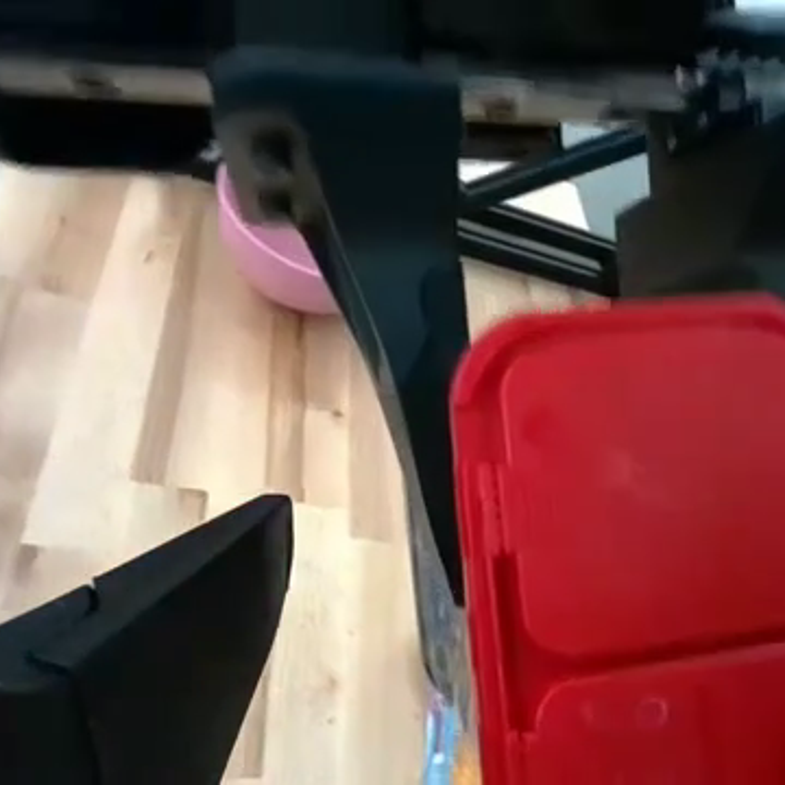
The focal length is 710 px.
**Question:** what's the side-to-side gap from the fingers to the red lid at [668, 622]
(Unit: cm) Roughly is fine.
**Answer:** 1 centimetre right.

